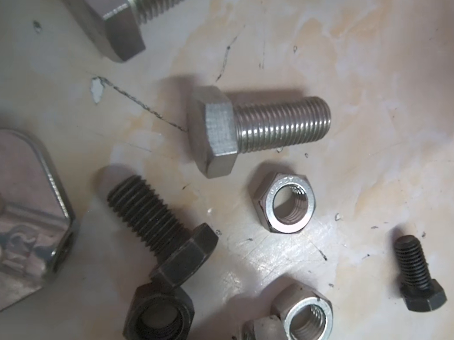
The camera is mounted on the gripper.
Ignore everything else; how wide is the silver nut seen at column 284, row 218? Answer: 2.4 centimeters.
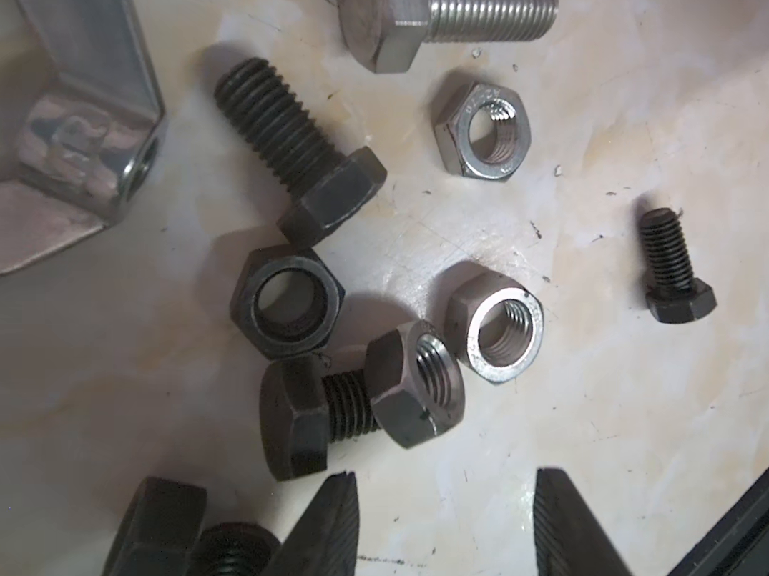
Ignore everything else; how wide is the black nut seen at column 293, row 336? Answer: 2.1 centimeters.
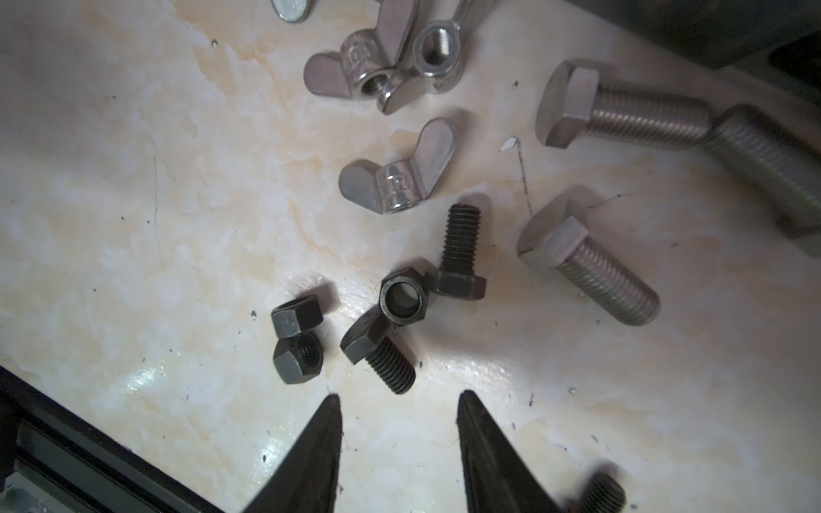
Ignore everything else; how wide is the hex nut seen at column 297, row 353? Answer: 2.2 centimeters.
